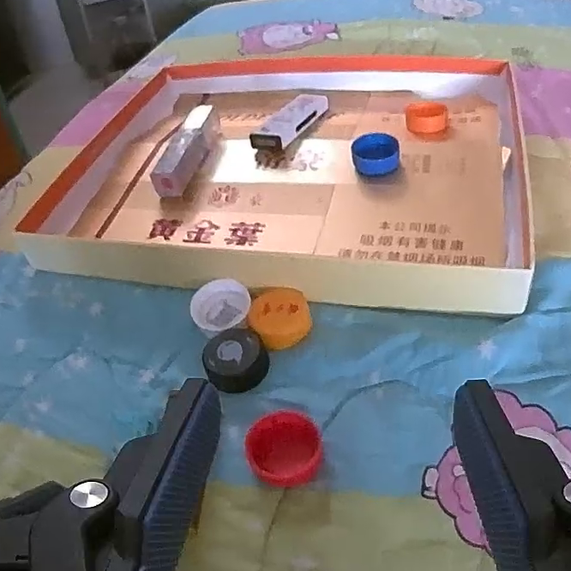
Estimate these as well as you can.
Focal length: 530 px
Input: Toward which side of the frame must the blue cap near (372, 151) be moved to get to the red cap near (281, 441)? Select left or right.
1: left
2: right
Output: 1: left
Input: To reach the orange cap near (281, 317), does the blue cap near (372, 151) need to go left or right, judging by the image?
1: left
2: right
Output: 1: left
Input: Image-space vertical direction needed to move the orange cap near (281, 317) onto the blue cap near (372, 151): up or down?
1: up
2: down
Output: 1: up
Input: If the fingers spread to 6 centimetres, is the orange cap near (281, 317) too wide for them?
1: No
2: Yes
Output: 1: No
Input: Moving the blue cap near (372, 151) toward the red cap near (281, 441): up or down, as seen in the picture?
1: up
2: down
Output: 2: down
Input: To reach the red cap near (281, 441), which is stationary, would the blue cap near (372, 151) move closer to the camera or farther from the camera?
1: closer
2: farther
Output: 1: closer
